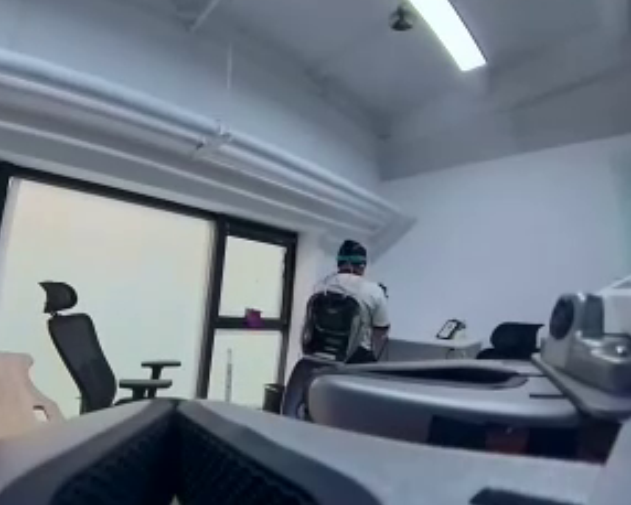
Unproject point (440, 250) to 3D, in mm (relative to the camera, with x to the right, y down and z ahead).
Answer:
(1233, -18, 3487)

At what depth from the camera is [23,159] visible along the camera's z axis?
1.347 meters

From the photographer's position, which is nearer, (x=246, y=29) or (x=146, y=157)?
(x=146, y=157)

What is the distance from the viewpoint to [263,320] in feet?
9.984

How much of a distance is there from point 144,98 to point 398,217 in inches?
108.02

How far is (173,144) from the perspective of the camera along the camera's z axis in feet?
5.945

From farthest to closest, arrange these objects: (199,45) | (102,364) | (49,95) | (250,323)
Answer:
(250,323) → (199,45) → (102,364) → (49,95)

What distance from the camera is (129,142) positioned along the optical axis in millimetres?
1766

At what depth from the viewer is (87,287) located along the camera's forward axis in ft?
5.988

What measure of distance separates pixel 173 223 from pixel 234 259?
65.8cm

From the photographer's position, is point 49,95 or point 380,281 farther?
point 380,281

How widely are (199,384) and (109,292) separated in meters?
1.091

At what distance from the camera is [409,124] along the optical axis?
389.7 cm

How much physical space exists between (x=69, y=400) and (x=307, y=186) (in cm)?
233.7

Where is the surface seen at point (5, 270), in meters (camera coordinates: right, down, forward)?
(-1.802, 0.128, 1.393)

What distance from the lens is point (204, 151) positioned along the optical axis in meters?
1.869

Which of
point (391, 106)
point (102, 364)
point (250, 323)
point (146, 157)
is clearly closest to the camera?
point (102, 364)

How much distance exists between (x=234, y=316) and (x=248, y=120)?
163.7 centimetres

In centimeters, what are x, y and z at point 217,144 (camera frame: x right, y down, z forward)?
(-52.5, -62.1, 178.5)

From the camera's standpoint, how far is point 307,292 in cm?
321.4

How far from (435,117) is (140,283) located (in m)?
3.454

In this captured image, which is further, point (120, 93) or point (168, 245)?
point (168, 245)

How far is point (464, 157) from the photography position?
136.20 inches
